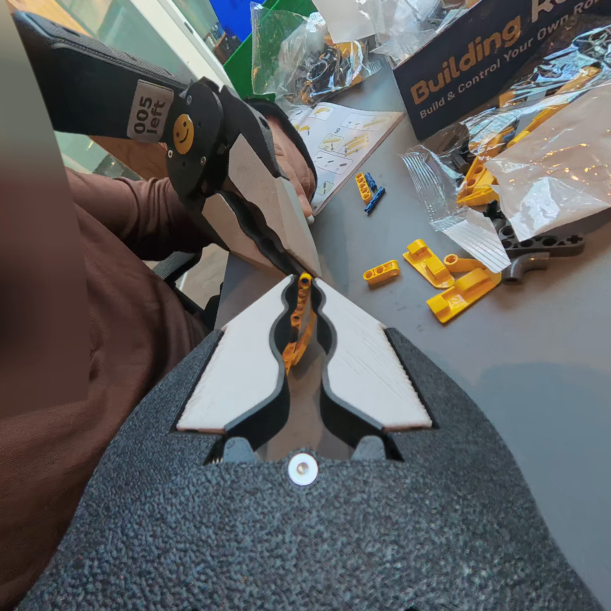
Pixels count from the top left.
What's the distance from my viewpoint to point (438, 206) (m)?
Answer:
Estimated at 0.16 m.
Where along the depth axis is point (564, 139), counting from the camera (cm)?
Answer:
The depth is 11 cm.
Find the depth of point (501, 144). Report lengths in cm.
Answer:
The depth is 12 cm.
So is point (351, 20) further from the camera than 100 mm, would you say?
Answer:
yes
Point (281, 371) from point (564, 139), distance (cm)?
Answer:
My estimate is 15 cm.
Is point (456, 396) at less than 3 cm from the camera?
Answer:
no
